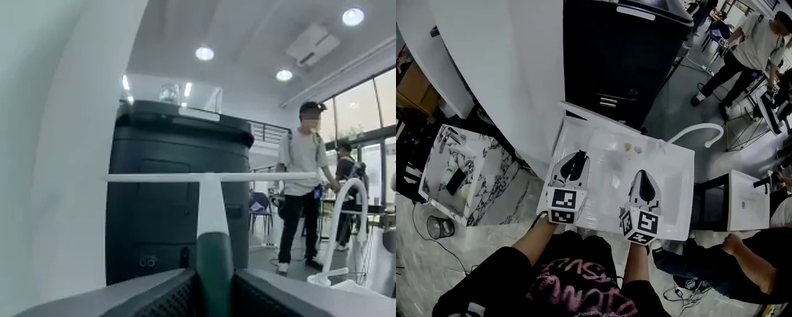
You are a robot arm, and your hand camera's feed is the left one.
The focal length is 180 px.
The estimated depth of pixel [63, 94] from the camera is 7 in.
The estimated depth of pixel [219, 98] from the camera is 240 in.
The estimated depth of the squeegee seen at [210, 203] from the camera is 5 in.
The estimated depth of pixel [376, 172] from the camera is 155 in.
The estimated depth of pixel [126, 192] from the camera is 21 in.
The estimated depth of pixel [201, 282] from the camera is 4 in.
